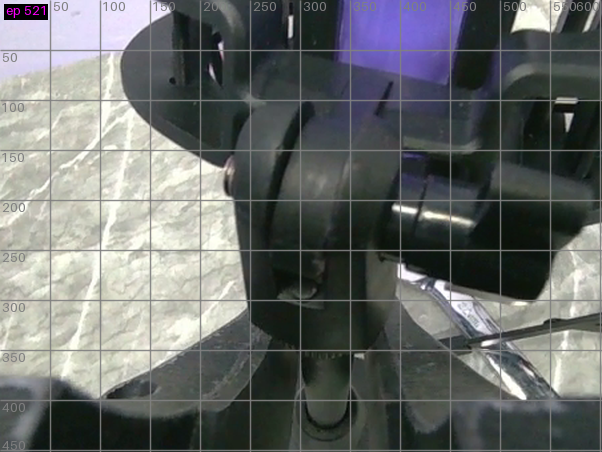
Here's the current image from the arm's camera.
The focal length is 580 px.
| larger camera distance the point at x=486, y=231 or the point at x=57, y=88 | The point at x=57, y=88. |
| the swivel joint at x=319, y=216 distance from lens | 6cm. |
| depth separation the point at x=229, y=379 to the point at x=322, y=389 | 3cm. |
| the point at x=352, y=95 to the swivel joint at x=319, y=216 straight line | 3cm. |
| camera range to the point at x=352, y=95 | 8cm. |
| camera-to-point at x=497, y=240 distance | 6cm. |
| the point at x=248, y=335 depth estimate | 10cm. |
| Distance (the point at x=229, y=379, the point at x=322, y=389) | 3cm. |
